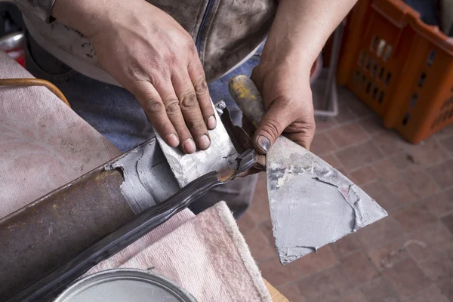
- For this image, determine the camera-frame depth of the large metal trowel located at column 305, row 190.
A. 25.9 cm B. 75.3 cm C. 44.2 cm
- B
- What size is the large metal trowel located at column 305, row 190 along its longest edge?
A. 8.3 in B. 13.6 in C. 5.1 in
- A
